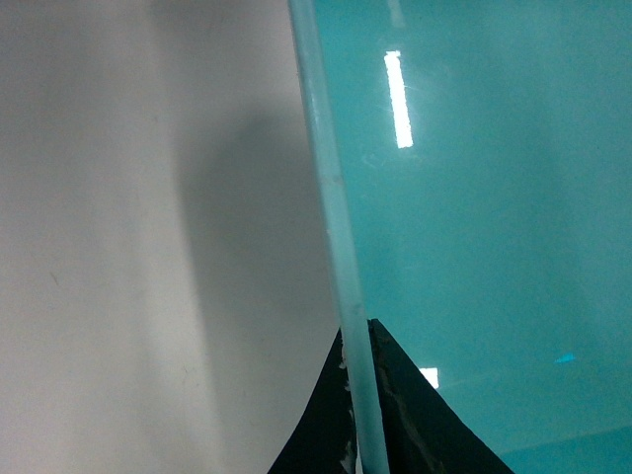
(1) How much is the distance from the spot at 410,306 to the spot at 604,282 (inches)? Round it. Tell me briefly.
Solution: Best guess: 4 inches.
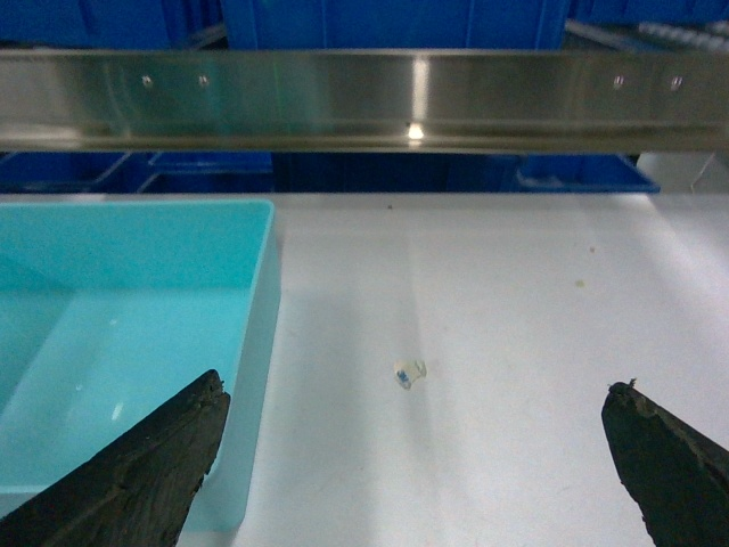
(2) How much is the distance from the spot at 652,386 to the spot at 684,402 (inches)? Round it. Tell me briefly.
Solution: Best guess: 1 inch.
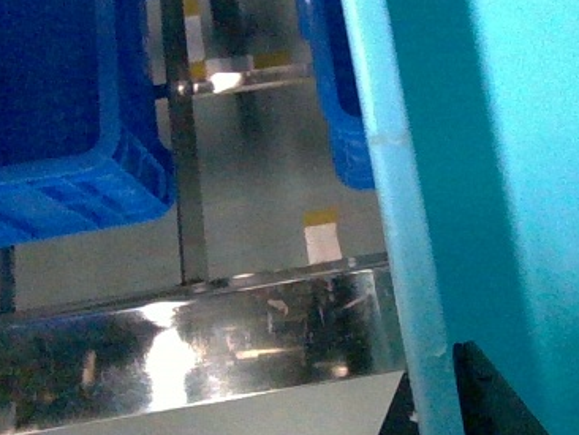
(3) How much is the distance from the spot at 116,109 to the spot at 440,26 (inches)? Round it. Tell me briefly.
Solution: Best guess: 15 inches.
